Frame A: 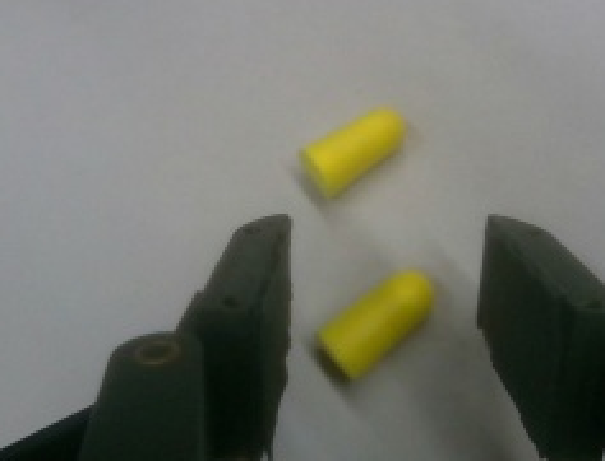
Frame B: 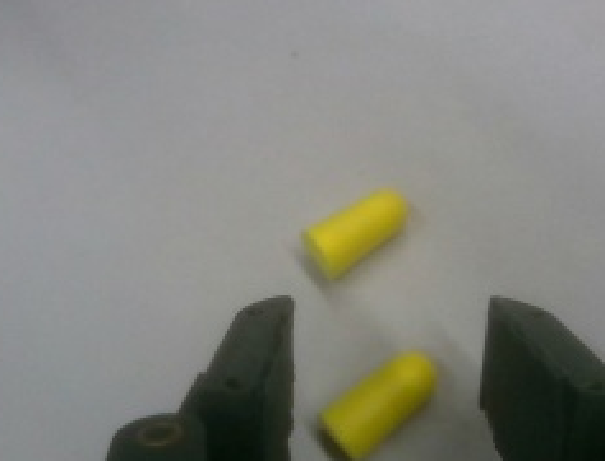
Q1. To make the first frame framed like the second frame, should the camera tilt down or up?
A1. up

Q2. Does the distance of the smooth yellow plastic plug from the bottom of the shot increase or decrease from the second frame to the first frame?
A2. increase

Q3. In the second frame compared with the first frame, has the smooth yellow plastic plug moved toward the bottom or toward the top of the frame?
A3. toward the bottom

